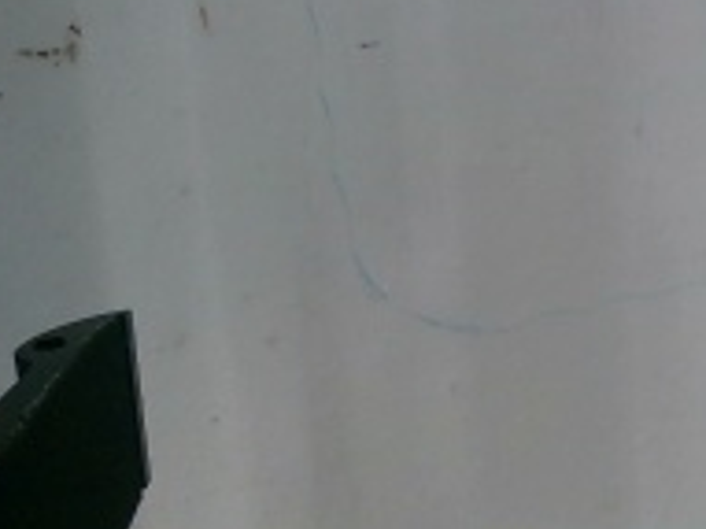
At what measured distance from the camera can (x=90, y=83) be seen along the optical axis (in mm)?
190

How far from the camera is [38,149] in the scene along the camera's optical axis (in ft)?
0.622

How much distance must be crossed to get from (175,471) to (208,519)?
0.051 feet

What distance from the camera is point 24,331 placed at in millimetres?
193

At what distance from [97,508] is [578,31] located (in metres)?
0.169

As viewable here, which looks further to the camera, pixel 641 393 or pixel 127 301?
pixel 641 393

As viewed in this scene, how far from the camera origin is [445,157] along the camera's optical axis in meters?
0.204

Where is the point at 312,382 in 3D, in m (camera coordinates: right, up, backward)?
(-0.010, -0.030, -0.204)

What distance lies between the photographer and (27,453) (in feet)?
0.253

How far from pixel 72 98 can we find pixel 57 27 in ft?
0.052

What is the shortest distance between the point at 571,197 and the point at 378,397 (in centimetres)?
7.3

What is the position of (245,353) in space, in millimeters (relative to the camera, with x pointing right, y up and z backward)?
(-27, -22, -201)

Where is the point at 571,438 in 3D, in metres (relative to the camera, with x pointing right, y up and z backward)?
(0.060, -0.048, -0.217)

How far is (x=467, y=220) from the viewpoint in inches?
8.14

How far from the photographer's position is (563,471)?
0.217 meters

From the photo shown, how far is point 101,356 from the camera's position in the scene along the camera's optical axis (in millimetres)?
97

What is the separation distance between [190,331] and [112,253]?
0.086 feet

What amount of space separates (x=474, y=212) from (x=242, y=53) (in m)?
0.070

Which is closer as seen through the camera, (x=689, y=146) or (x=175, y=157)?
(x=175, y=157)

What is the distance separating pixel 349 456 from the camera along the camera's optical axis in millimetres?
207
